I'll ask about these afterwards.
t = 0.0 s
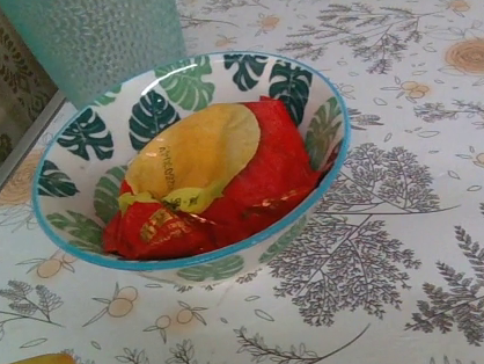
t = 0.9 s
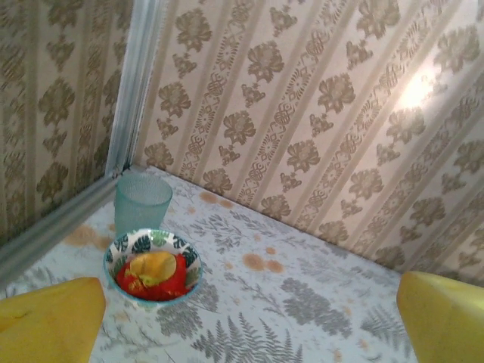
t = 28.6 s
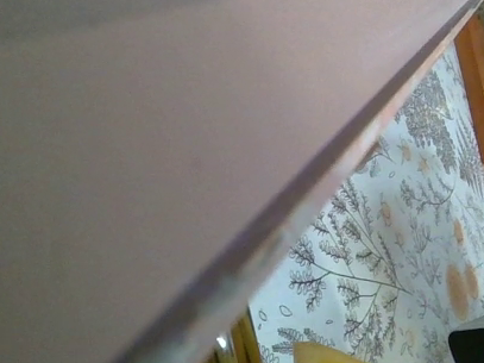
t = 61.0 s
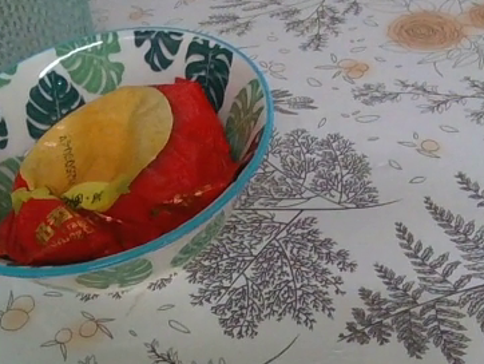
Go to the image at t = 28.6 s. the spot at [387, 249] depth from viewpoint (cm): 24
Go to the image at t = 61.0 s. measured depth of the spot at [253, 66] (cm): 19
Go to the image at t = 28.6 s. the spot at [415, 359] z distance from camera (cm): 24
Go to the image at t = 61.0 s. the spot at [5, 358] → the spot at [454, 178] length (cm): 19
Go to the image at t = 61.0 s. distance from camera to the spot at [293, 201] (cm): 22
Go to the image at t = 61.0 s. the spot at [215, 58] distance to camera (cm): 20
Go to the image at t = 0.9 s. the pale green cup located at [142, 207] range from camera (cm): 40
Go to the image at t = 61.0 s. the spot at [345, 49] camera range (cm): 29
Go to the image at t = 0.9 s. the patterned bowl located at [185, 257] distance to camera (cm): 42
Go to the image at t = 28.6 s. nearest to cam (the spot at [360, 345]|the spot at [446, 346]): spot at [360, 345]
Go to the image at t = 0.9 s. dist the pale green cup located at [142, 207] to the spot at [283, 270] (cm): 28
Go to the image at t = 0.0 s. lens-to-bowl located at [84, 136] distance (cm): 21
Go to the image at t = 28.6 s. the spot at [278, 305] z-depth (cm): 16
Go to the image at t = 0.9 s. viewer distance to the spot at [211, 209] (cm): 60
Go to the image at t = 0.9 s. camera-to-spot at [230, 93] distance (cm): 57
